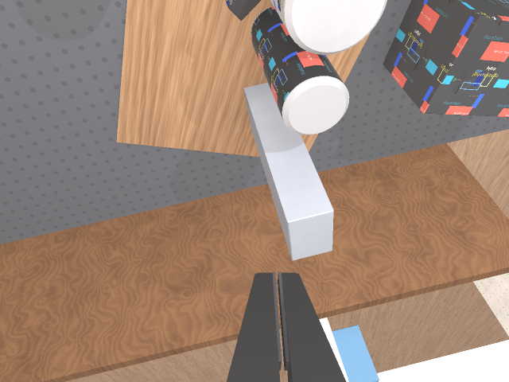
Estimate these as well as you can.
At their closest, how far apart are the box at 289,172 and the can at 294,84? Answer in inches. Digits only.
1.1
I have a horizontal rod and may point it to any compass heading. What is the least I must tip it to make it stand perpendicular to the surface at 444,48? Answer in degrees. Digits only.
0
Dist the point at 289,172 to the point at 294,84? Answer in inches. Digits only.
3.1
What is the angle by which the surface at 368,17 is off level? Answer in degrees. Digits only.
0
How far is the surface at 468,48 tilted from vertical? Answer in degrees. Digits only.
90
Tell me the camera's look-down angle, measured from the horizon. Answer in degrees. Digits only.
41
